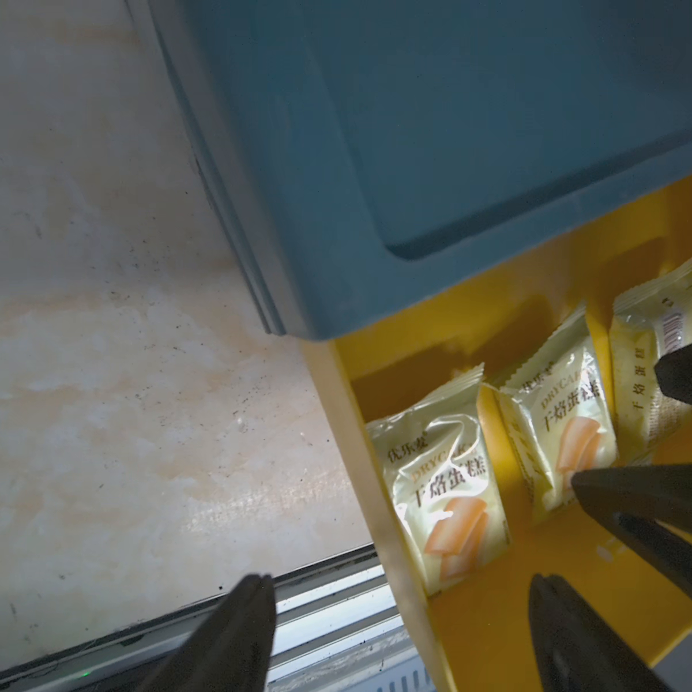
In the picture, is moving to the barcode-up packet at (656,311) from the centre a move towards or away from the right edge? Towards.
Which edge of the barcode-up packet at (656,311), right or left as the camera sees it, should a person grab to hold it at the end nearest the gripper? Left.
